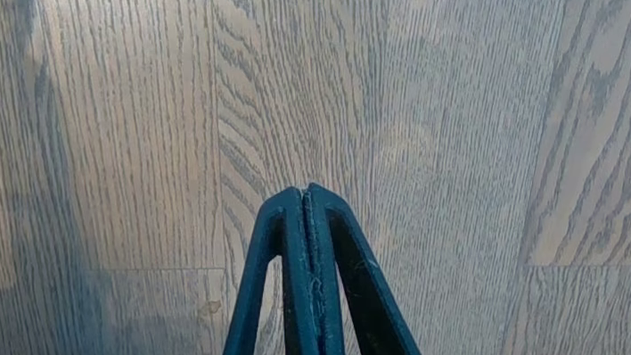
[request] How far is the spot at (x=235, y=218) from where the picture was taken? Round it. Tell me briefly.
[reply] Somewhere near 0.47 meters.
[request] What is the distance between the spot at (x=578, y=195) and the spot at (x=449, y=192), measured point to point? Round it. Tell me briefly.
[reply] Estimated: 0.10 meters.
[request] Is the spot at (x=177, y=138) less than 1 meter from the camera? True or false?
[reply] True
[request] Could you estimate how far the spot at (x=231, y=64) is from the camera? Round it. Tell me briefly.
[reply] That's 0.43 meters.
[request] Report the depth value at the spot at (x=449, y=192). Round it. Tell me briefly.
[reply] Estimated at 0.47 meters.
